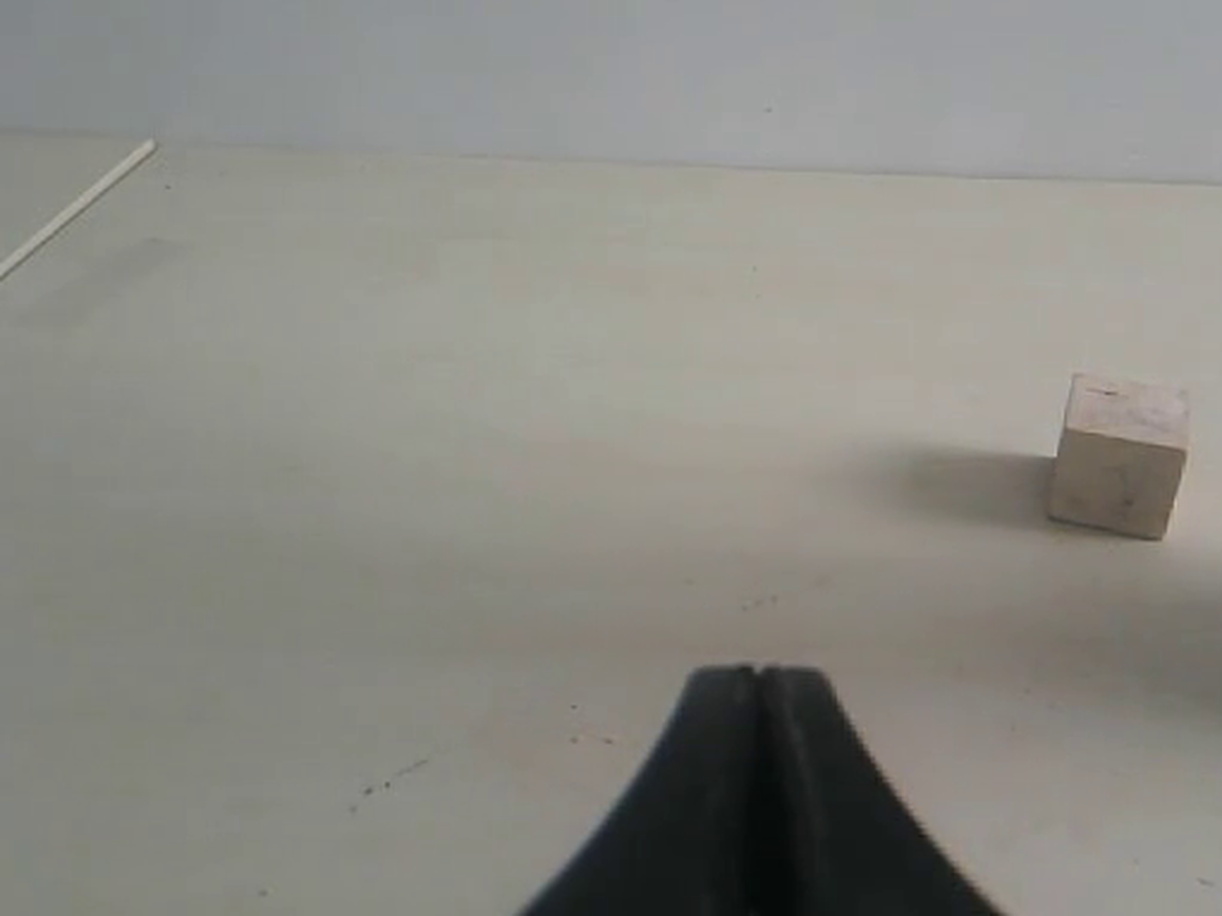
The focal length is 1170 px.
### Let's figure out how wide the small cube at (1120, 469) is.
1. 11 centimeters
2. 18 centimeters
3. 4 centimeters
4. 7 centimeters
3

